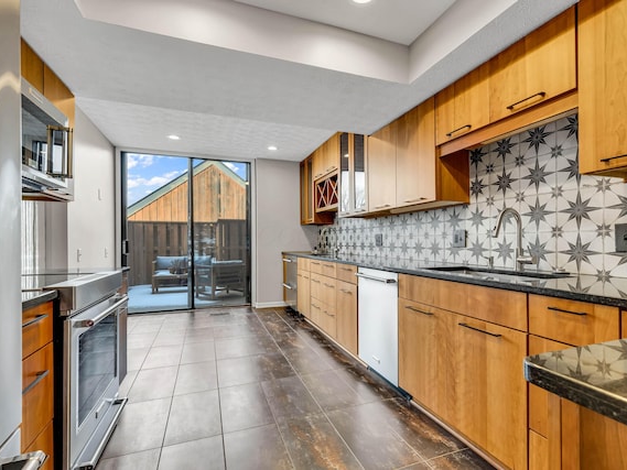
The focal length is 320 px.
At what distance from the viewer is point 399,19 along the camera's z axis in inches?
74.1

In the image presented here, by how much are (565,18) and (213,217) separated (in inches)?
189

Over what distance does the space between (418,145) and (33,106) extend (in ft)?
7.64

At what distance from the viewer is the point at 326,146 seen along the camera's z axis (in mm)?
4305

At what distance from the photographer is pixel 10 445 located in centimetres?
78

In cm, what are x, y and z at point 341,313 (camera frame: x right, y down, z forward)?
(28, 77, 315)

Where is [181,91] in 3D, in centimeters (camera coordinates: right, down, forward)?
(-90, -98, 224)

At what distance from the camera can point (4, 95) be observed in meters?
0.74

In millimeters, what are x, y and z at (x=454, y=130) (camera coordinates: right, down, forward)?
(935, -692, 2086)

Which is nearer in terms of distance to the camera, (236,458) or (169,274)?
(236,458)

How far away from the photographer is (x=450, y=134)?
2.13m

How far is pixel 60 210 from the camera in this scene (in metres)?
2.95

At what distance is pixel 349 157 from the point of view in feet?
11.9

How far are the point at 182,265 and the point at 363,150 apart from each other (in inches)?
136

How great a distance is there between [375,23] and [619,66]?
125 cm

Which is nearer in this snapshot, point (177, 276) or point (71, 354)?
point (71, 354)

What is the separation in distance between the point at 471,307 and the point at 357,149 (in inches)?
89.3

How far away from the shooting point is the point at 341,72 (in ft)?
6.54

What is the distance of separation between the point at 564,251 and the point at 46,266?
3752mm

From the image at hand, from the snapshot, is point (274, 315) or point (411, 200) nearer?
point (411, 200)

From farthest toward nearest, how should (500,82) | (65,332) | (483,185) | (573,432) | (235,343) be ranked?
(235,343), (483,185), (500,82), (65,332), (573,432)

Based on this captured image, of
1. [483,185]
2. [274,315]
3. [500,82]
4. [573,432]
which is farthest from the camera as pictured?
[274,315]

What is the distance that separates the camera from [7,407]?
77 centimetres
